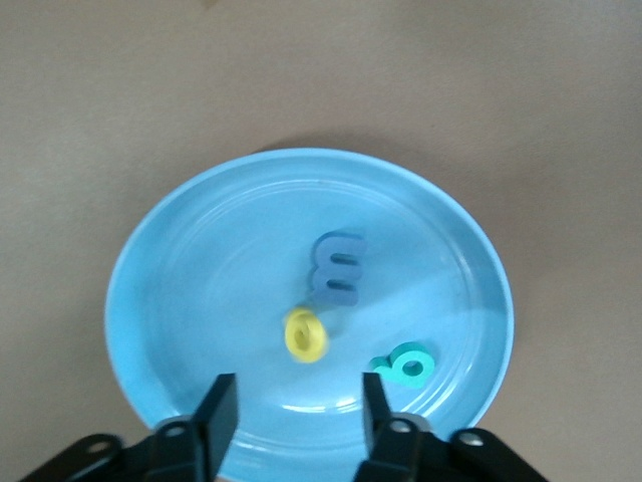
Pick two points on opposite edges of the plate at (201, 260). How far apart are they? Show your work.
Actual span ≈ 19.1 cm
Edge pixels: (104, 315), (513, 315)
Span in pixels = 513 − 104 = 409 px
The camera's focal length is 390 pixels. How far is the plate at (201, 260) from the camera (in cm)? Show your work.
Distance = focal length × actual span ÷ span in pixels = 390 × 19.1 ÷ 409 = 18.2 cm
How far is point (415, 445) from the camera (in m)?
0.11
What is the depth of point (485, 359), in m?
0.20
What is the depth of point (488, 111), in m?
0.17
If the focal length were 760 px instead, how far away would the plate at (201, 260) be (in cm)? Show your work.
Distance = focal length × actual span ÷ span in pixels = 760 × 19.1 ÷ 409 = 35.5 cm
